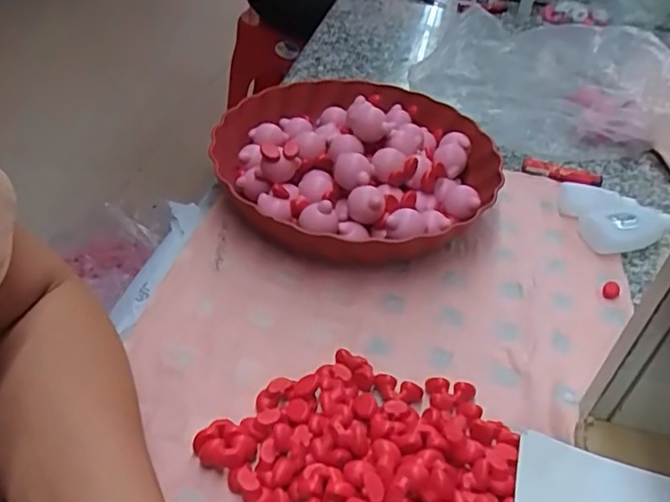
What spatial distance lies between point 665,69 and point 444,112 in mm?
214

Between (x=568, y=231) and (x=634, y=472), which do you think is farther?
(x=568, y=231)

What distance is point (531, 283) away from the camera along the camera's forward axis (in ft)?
1.503

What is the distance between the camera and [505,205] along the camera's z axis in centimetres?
54.2

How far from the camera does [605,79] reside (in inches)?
23.63

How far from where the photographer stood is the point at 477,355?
40.8cm

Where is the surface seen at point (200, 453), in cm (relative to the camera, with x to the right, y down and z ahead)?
(-7.6, 11.4, 33.4)

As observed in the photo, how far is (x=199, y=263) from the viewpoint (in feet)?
1.497

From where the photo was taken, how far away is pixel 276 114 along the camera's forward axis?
588 millimetres

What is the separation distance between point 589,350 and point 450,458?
0.487 feet

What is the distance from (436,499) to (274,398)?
4.50 inches

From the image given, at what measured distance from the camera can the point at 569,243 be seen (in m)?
0.507

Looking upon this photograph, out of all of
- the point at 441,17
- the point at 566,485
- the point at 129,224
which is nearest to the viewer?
the point at 566,485

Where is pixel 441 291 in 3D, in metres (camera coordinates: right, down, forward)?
(0.082, 0.031, 0.458)

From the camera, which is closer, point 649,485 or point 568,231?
point 649,485

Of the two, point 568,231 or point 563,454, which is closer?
point 563,454

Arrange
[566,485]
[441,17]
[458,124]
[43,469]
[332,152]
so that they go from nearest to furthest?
[43,469], [566,485], [332,152], [458,124], [441,17]

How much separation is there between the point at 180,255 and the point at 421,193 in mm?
203

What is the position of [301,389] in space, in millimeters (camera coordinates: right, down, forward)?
(-21, 85, 363)

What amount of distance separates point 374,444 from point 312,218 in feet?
0.583

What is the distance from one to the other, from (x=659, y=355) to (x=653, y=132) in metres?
0.363

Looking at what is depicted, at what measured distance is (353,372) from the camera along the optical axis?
14.75 inches

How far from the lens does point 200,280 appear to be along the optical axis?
44.5cm
